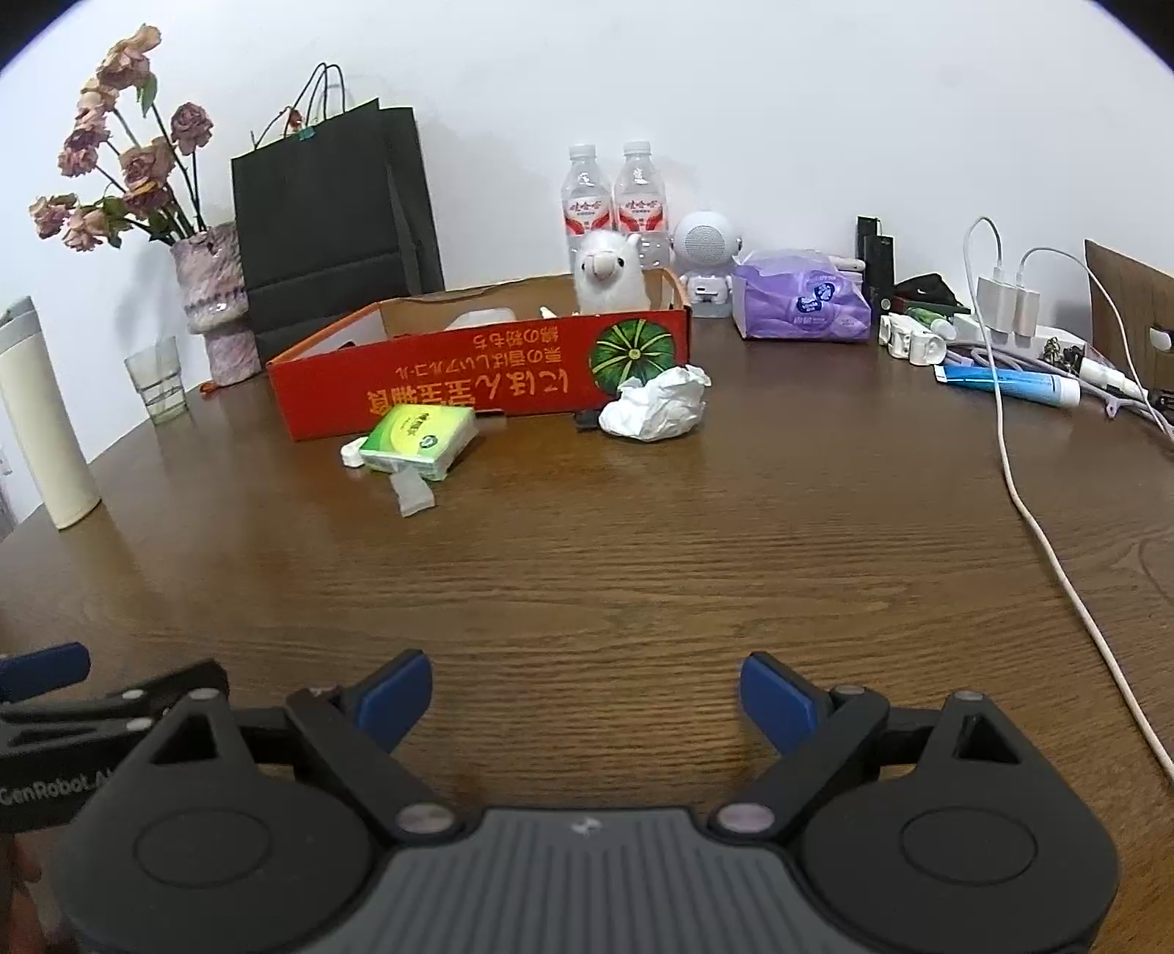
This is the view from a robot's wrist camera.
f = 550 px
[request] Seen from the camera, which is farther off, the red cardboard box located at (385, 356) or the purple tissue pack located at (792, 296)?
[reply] purple tissue pack
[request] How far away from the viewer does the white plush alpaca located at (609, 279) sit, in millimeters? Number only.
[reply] 360
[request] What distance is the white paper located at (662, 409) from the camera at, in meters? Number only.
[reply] 0.315
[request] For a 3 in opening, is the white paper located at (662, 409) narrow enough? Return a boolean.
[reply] true
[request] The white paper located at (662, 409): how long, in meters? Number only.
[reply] 0.066
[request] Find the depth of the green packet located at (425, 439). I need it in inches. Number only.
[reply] 12.4
